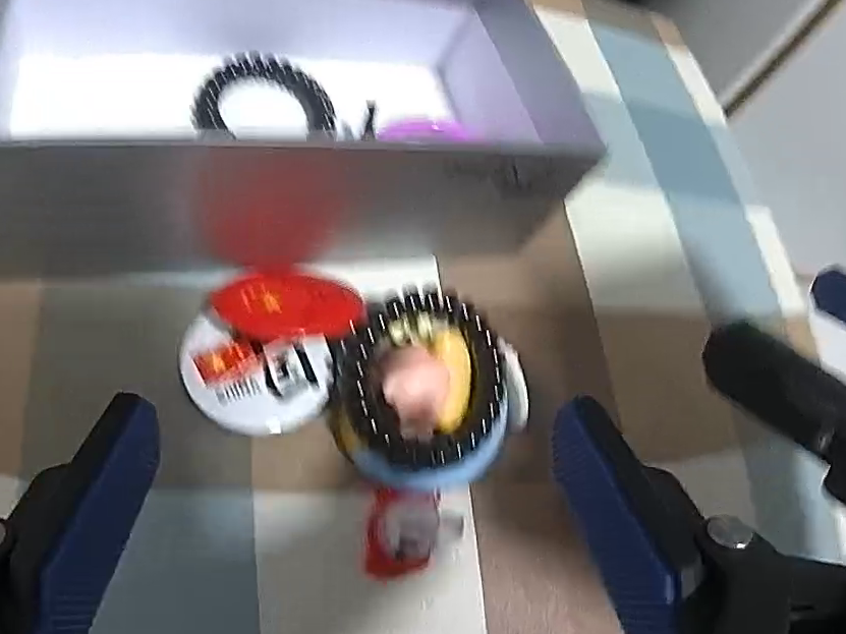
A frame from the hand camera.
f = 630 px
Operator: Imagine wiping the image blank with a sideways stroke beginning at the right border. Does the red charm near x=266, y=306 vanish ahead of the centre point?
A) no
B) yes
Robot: A)
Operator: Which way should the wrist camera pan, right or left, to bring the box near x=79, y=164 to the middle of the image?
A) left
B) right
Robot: A)
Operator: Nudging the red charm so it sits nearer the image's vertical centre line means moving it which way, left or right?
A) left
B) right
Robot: B)
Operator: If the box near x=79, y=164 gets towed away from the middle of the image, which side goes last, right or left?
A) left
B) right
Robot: B)
